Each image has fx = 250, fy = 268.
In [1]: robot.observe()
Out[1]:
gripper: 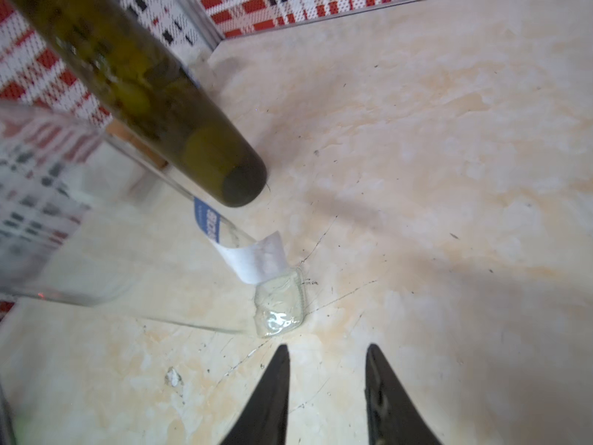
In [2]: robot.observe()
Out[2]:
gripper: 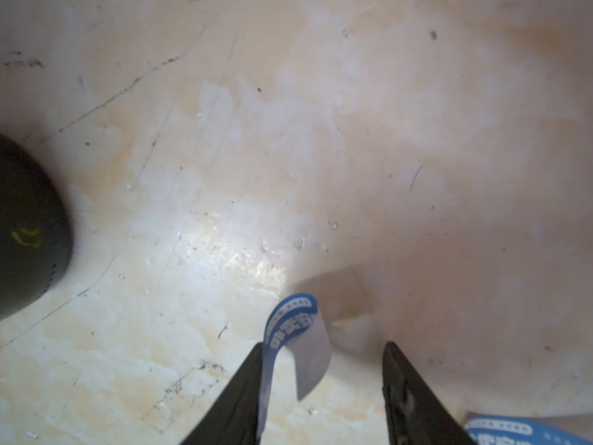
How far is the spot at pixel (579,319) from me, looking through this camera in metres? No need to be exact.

Around 0.08 meters.

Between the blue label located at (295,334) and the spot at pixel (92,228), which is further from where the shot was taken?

The spot at pixel (92,228).

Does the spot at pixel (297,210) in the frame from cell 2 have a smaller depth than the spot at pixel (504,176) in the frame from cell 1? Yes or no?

Yes.

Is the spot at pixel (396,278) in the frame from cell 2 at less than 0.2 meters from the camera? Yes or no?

Yes.

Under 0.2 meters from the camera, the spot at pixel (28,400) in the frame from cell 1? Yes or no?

No.

